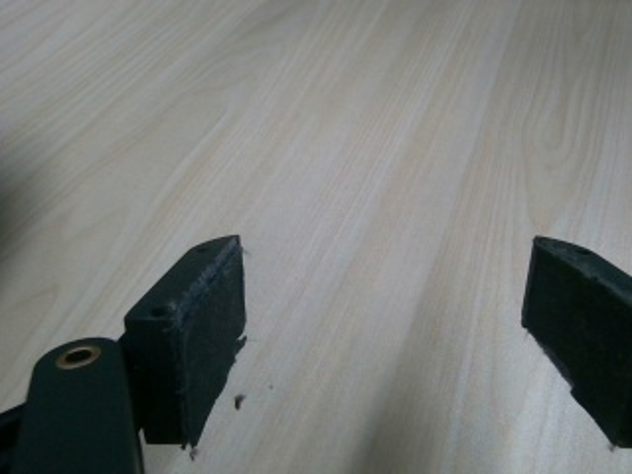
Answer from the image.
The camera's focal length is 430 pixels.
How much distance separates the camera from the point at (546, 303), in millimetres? ~88 mm
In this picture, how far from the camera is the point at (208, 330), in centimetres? ~7.9 cm
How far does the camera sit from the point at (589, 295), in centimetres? ~7.5 cm
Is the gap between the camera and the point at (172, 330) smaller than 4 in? yes
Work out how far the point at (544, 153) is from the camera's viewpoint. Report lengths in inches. ~7.7 in
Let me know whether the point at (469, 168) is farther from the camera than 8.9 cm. yes
